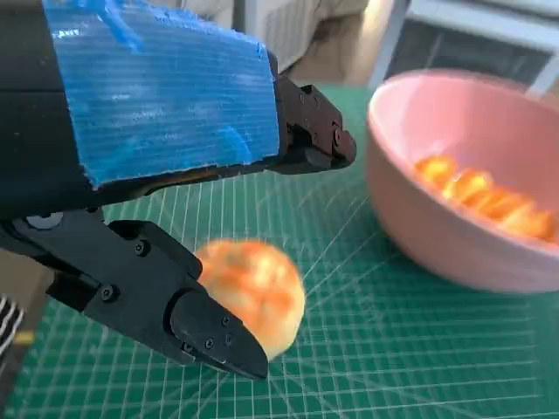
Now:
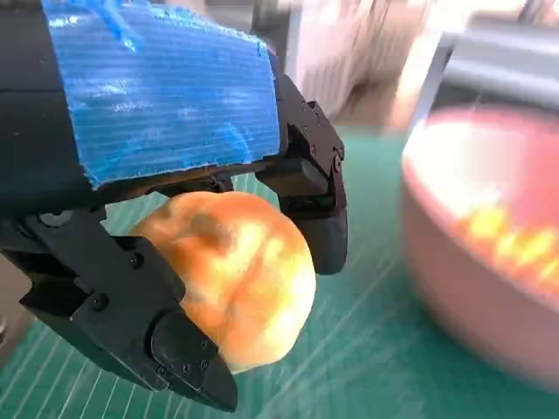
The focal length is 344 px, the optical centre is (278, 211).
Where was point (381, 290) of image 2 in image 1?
[352, 225]
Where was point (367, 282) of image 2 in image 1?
[341, 220]
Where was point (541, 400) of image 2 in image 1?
[472, 296]
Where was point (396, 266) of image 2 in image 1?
[364, 205]
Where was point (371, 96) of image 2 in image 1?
[336, 34]
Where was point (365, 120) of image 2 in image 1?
[330, 60]
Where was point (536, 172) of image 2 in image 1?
[479, 118]
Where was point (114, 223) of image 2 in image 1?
hidden
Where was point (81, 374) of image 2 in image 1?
hidden
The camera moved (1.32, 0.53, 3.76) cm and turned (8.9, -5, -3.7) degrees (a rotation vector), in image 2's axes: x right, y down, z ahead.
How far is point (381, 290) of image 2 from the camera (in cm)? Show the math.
Same point in image 1: (352, 225)
Lens distortion: small
With the camera's turn undone = (352, 225) rotated by (-8.9, 5, 3.7) degrees = (383, 286)
Shift in y = 286 − 290 = -4 px, too small to triangulate
Depth by eye ≈ 24.9 cm
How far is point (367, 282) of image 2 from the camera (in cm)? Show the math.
Same point in image 1: (341, 220)
Lens distortion: small
With the camera's turn undone = (341, 220) rotated by (-8.9, 5, 3.7) degrees = (372, 280)
Shift in x = 372 − 367 = 5 px, too small to triangulate
Depth by eye ≈ 25.4 cm
